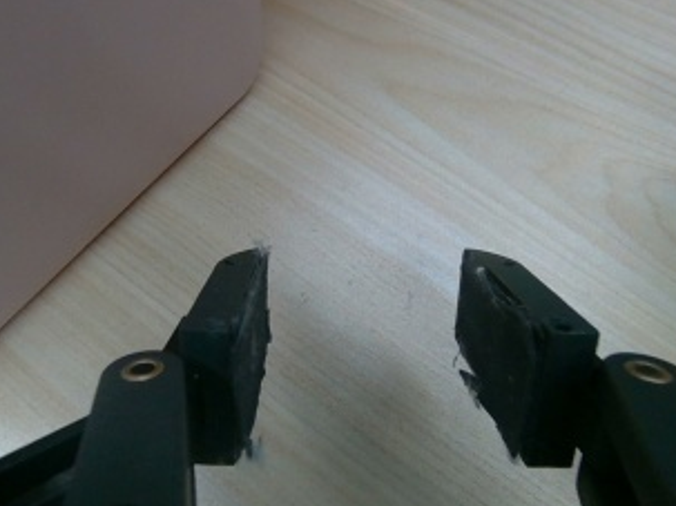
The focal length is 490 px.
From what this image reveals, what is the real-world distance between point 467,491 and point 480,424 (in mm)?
16

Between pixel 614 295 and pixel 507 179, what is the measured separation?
45 millimetres

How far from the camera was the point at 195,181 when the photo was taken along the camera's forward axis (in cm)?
14.5

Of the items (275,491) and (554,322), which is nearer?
(554,322)

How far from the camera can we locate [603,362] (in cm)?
6.9

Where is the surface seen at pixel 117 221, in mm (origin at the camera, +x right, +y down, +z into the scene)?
(-64, -9, 138)

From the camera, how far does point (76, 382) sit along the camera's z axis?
119 mm

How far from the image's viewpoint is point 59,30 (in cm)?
9.3

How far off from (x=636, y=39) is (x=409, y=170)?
107 mm

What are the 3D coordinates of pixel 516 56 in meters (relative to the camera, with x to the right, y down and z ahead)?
(0.063, -0.070, 0.174)

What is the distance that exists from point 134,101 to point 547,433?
0.375ft

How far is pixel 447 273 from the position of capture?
0.137 meters

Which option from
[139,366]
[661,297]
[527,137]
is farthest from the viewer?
[527,137]

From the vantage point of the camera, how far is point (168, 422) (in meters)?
0.057

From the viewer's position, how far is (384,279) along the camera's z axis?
13.5 centimetres

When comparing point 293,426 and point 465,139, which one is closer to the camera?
point 293,426

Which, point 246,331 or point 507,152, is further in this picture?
point 507,152

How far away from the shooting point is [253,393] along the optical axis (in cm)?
8.4

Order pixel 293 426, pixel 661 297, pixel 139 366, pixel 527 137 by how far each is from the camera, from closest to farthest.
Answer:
pixel 139 366 < pixel 293 426 < pixel 661 297 < pixel 527 137

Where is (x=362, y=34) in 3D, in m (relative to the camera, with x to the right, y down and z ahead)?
(0.009, -0.079, 0.174)

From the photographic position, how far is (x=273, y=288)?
0.435 ft
